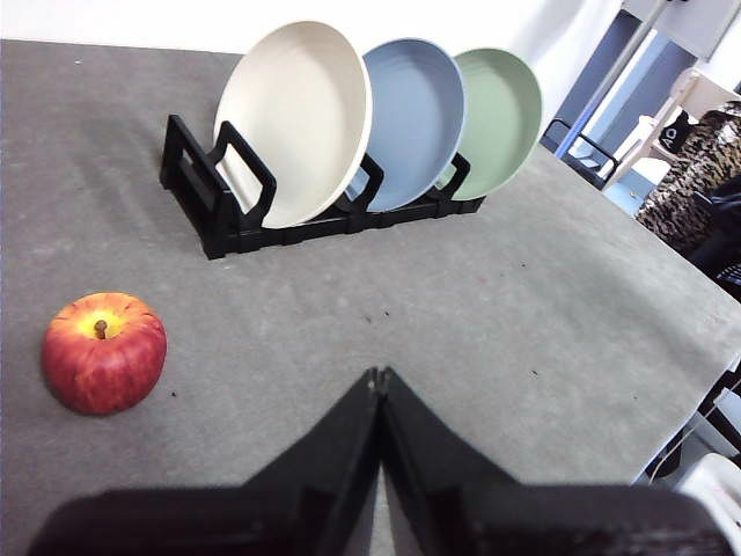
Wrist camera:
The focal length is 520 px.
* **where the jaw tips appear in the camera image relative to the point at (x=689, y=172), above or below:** Below.
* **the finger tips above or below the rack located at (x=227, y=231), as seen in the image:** Below.
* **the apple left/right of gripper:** Left.
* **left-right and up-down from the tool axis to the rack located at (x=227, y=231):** Left: 0.138 meters, down: 0.056 meters.
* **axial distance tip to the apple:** 0.165 meters.
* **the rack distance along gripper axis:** 0.350 meters.
